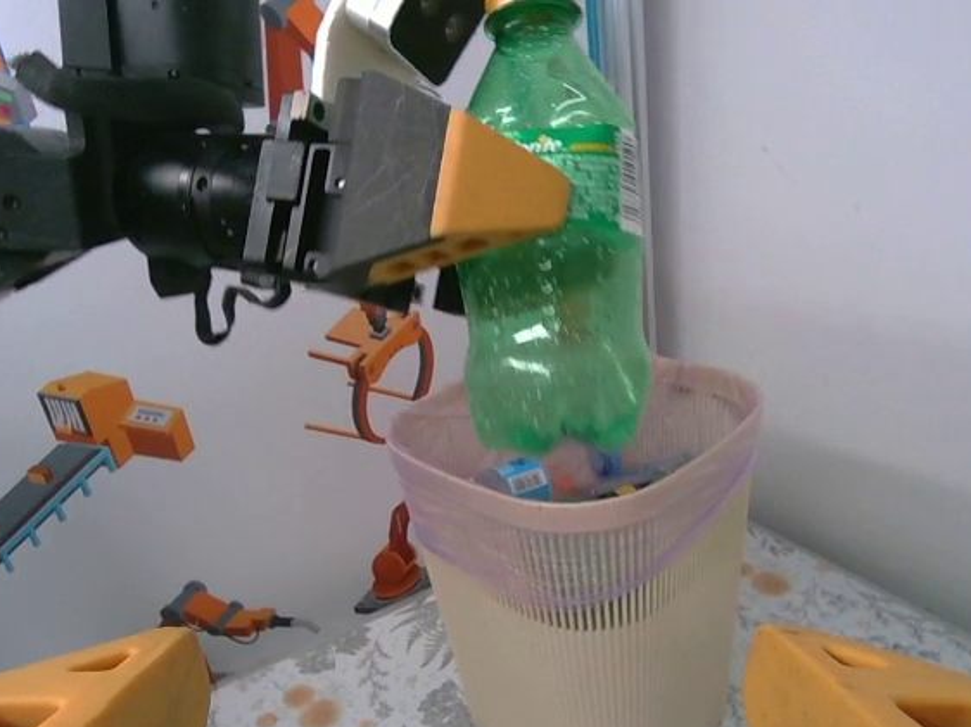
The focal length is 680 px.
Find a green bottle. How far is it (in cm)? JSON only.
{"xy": [553, 259], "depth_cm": 20.8}
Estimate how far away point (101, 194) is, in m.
0.255
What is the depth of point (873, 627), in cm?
66.7
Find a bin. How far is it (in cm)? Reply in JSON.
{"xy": [600, 674], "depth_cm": 46.1}
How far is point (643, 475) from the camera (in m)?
0.612
